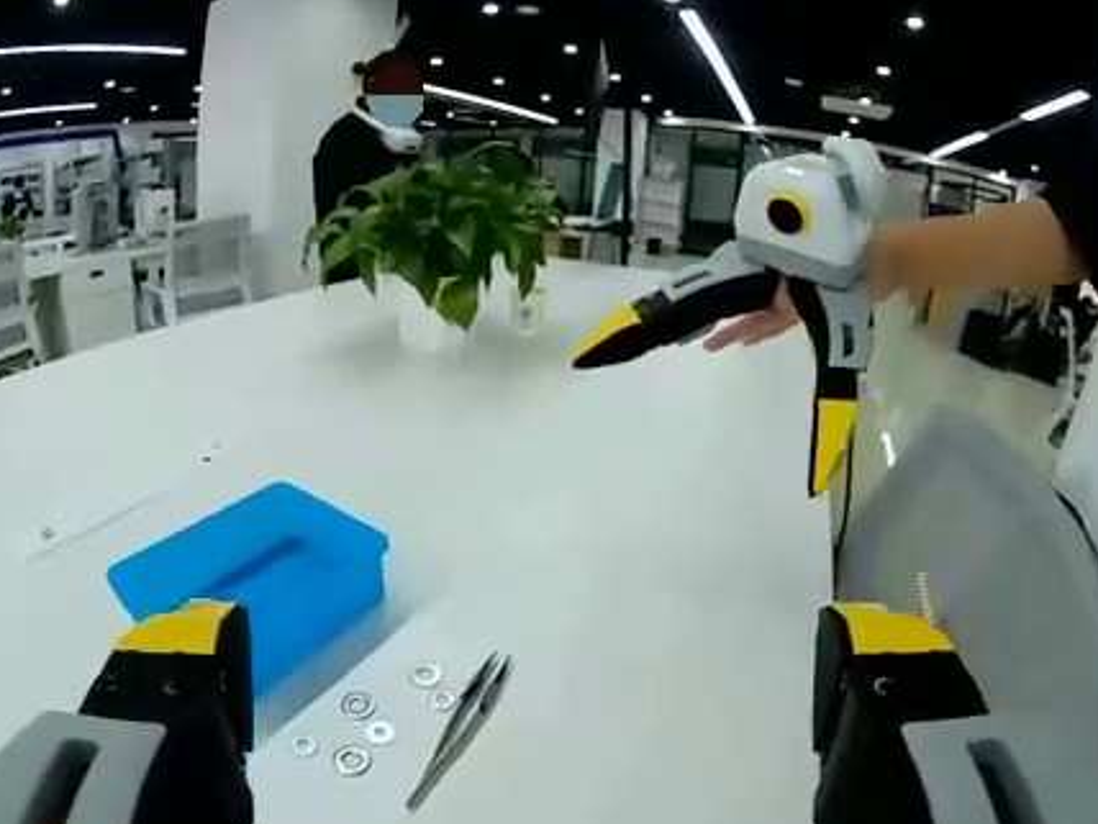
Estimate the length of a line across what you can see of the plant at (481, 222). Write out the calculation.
Actual span ≈ 32.9 cm
Edges: (364, 282), (552, 187)
Apparent span = √((552 − 364)² + (282 − 187)²) = 211 px
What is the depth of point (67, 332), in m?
1.84
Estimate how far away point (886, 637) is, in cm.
7.9
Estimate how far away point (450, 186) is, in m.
0.79
